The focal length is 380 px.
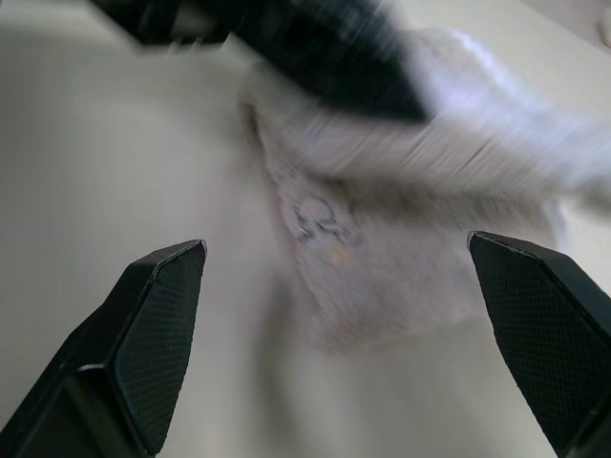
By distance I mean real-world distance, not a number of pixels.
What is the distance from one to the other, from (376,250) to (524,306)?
0.080 meters

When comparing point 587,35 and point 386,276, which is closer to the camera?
point 386,276

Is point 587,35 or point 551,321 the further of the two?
point 587,35

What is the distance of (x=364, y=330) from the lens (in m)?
0.143

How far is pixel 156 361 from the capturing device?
0.226 ft

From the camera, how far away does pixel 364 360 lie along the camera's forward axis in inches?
5.41

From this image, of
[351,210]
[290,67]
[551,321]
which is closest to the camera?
[551,321]

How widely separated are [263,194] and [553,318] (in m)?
0.131

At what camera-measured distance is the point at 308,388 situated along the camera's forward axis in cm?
13.1

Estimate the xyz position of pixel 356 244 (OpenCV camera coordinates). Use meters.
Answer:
(0.023, 0.007, 0.158)

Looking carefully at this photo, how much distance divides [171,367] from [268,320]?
7.1cm

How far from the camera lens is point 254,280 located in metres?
0.153

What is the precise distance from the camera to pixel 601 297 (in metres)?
0.065

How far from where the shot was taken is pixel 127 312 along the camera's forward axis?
0.064 meters

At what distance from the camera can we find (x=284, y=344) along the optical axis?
14.0 cm

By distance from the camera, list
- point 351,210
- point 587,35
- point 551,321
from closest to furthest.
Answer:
point 551,321
point 351,210
point 587,35

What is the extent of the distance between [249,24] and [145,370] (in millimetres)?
100

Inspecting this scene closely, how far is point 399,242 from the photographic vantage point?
0.158 metres

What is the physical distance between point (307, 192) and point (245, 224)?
32 millimetres

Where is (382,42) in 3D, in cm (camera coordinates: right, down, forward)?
(2.4, -5.6, 11.2)

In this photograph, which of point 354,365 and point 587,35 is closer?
point 354,365

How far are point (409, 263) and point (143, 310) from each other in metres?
0.114

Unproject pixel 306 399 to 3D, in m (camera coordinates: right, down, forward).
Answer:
(0.002, 0.059, 0.129)
